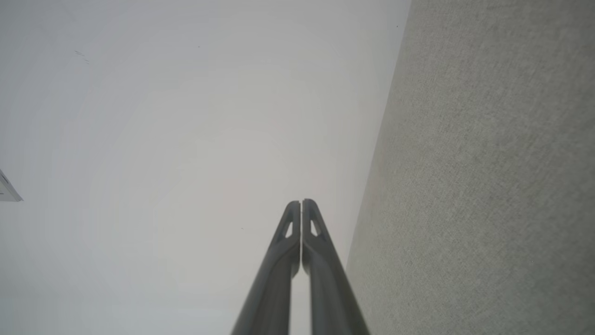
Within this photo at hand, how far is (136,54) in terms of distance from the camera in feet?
1.38

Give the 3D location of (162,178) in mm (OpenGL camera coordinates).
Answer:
(-306, -26, -519)

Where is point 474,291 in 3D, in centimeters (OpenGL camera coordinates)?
(13.2, -9.3, -16.6)

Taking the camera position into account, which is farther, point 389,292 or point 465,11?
point 389,292

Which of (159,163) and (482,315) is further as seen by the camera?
(159,163)

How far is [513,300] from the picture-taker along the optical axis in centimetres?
13.6

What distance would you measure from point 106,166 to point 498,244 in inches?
26.08

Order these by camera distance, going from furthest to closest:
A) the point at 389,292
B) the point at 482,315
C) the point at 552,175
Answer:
the point at 389,292 > the point at 482,315 > the point at 552,175

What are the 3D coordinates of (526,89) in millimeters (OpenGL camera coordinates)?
(137, 46, -131)

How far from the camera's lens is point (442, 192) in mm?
205

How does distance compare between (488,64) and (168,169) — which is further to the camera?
(168,169)

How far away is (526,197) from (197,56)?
496mm

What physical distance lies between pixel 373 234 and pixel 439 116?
0.775ft

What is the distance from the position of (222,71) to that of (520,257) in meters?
0.48

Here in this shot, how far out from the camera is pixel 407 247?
264 mm

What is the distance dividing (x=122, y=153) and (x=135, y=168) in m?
0.04

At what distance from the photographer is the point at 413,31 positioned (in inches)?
11.26

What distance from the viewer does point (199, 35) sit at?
42.0 cm

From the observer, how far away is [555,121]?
0.12 metres

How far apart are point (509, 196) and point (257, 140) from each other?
42.3cm

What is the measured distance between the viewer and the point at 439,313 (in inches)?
8.06

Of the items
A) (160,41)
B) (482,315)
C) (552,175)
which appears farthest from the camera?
(160,41)

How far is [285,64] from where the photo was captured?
44.3cm
